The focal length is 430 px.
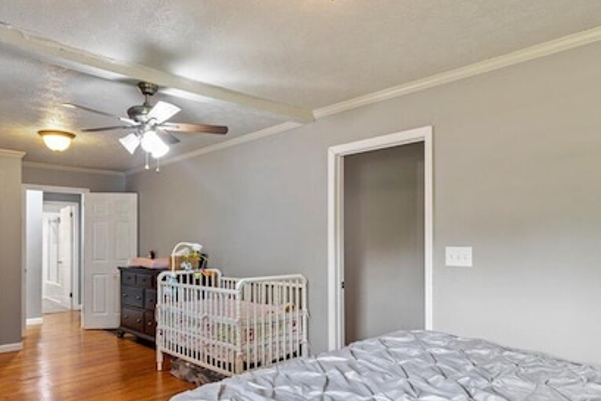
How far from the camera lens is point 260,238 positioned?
13.5 feet

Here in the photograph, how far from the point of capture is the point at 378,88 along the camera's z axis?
10.2 ft

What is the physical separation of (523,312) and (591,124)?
1.06 metres

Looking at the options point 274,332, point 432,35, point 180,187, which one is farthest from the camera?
point 180,187

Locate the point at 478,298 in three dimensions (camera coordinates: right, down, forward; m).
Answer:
(1.08, 0.61, 2.63)

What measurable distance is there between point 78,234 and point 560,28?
23.0ft

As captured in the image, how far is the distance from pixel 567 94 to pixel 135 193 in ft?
17.6

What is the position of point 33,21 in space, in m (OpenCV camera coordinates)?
(-1.28, -0.84, 2.04)

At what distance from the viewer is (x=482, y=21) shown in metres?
2.21

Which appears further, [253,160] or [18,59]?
[253,160]

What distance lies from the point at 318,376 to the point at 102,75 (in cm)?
206

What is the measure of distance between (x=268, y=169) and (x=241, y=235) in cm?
77

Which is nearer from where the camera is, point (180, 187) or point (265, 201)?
point (265, 201)

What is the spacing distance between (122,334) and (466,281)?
4.40 metres

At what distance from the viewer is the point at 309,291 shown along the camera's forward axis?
3610 millimetres

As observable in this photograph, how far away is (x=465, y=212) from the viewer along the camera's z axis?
108 inches

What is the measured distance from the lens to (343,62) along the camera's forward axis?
266 cm

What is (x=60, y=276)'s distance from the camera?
25.1ft

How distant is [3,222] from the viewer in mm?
4716

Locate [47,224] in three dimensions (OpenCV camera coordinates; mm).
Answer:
(-4908, 474, 7973)

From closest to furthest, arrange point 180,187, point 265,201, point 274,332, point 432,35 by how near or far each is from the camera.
point 432,35 → point 274,332 → point 265,201 → point 180,187

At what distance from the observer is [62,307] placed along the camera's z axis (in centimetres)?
738

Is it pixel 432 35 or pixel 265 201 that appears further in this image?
pixel 265 201
